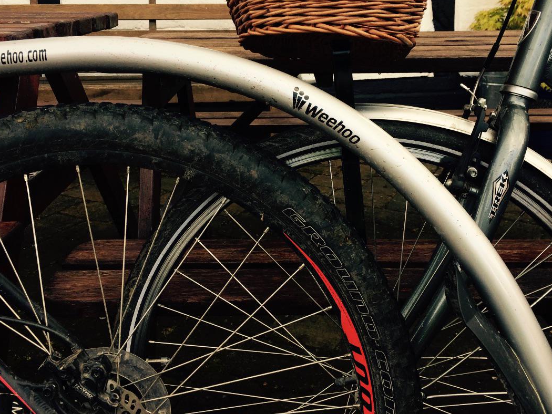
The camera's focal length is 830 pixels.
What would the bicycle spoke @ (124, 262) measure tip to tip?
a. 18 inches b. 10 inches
b
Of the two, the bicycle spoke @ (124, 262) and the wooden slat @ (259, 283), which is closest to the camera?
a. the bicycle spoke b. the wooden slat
a
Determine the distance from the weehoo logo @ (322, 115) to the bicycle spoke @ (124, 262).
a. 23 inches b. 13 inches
b
